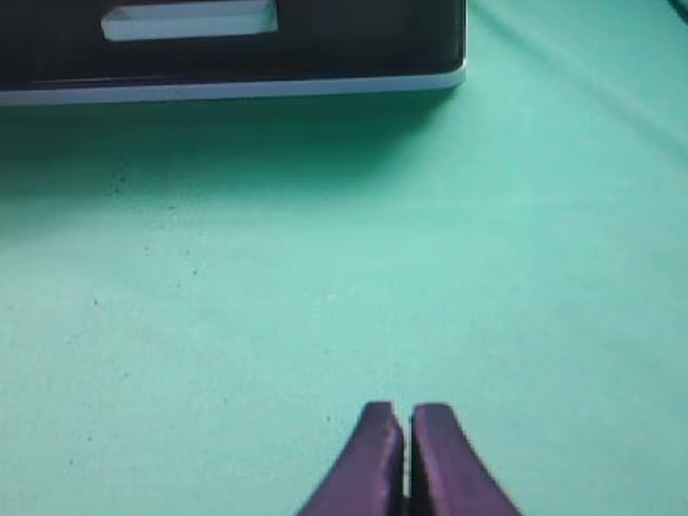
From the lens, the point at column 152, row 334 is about 33.0 cm away.
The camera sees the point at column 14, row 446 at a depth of 29.3 cm.
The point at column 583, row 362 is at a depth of 29.0 cm.
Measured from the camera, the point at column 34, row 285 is 36.7 cm away.
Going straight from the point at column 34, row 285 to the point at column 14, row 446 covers 9.6 cm.
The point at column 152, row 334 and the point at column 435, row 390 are 12.3 cm apart.
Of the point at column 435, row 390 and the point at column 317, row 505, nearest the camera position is the point at column 317, row 505.
